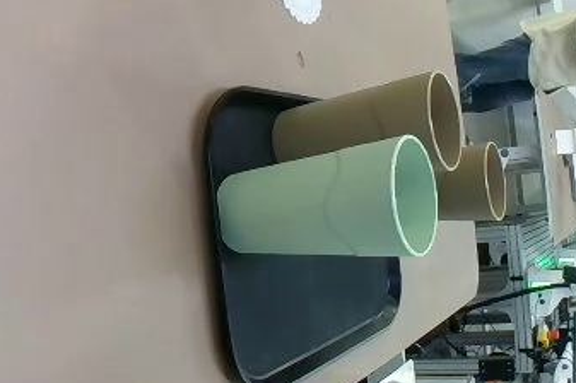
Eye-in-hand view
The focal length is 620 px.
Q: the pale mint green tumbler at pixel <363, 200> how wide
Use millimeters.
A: 71 mm
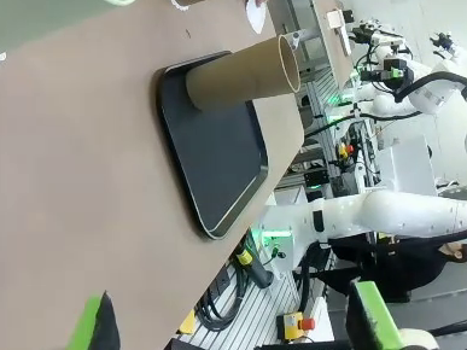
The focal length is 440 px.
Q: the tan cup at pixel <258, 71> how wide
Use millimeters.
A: 71 mm
